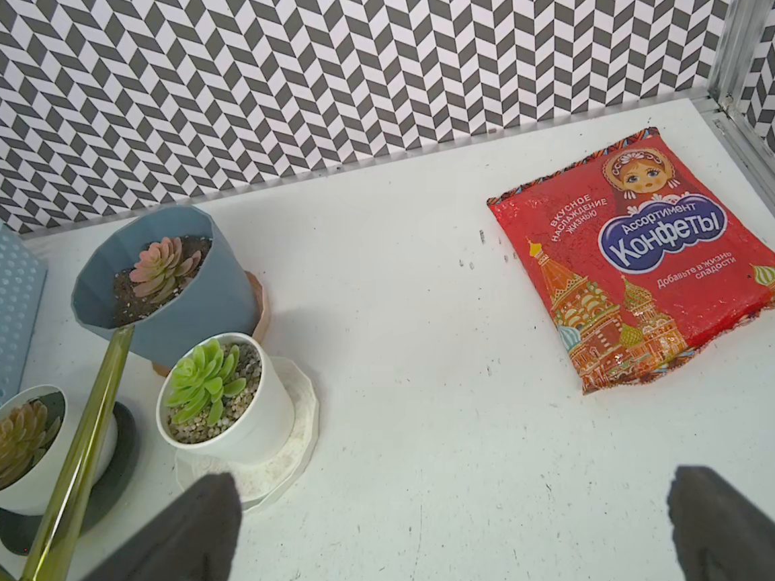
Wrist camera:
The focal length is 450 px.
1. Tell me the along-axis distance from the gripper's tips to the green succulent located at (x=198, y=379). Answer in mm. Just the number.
210
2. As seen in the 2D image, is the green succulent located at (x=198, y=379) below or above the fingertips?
Above
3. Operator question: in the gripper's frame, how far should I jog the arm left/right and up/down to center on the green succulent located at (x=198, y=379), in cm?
18.9 to the left, then 17.7 down
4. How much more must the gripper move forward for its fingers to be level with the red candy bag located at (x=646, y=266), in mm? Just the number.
300
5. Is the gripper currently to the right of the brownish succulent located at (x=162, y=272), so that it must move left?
Yes
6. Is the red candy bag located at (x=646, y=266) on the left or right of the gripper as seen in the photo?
right
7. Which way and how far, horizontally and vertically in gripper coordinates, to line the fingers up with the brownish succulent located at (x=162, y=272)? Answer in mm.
262 to the left, then 144 down
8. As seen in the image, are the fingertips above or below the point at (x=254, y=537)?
Above
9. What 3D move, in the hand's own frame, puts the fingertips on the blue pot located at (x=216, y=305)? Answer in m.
0.211 to the left, then 0.173 down, then 0.297 forward
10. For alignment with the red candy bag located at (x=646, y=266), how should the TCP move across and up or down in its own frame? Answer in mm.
198 to the right, then 130 down
